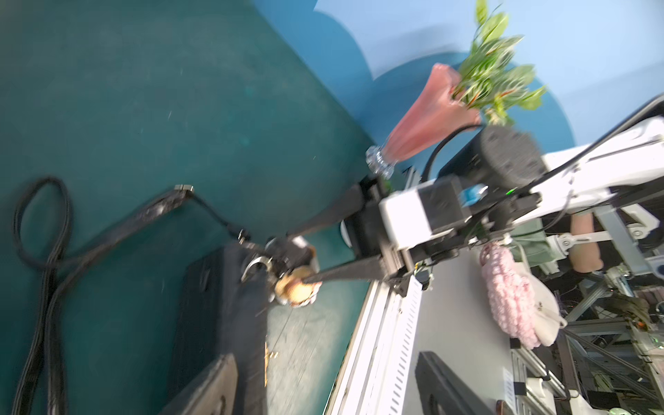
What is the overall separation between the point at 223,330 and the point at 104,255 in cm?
17.4

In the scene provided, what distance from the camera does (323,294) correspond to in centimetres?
36.5

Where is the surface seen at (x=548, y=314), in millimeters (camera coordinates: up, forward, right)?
(-239, 604, 575)

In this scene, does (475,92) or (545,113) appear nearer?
(475,92)

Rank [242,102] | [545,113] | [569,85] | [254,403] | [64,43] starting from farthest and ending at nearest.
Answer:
1. [545,113]
2. [569,85]
3. [242,102]
4. [64,43]
5. [254,403]

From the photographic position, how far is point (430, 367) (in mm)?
79

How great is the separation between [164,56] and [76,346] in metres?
0.37

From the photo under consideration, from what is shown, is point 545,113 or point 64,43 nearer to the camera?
point 64,43

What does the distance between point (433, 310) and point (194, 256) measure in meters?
0.47

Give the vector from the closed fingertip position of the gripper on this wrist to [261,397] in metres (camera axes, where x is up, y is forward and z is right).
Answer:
(-0.060, 0.057, -0.044)

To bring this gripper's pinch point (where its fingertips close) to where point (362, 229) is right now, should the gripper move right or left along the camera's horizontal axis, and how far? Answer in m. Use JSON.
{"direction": "right", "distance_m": 0.033}

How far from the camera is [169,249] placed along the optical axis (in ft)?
0.89

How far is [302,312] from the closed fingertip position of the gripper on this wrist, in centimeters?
25.6

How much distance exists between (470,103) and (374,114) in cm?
27.9

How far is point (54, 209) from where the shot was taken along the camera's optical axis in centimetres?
22.6

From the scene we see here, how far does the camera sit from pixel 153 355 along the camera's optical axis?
232mm

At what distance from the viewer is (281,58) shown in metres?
0.51

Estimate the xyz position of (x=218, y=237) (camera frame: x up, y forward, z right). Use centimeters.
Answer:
(-2.5, 30.6, -14.6)

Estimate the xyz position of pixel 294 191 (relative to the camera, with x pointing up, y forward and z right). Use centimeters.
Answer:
(4.2, 40.4, -5.9)

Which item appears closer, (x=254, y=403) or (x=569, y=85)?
(x=254, y=403)

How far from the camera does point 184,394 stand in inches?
2.75

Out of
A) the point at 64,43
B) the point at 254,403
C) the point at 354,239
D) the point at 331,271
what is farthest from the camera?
the point at 64,43

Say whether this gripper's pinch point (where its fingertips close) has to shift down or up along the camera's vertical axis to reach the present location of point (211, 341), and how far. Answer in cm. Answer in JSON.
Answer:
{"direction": "down", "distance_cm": 3.4}

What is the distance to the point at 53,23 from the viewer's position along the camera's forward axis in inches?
11.15

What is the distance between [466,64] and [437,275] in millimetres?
417

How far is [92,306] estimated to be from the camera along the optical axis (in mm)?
219

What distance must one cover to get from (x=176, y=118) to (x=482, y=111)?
0.53 meters
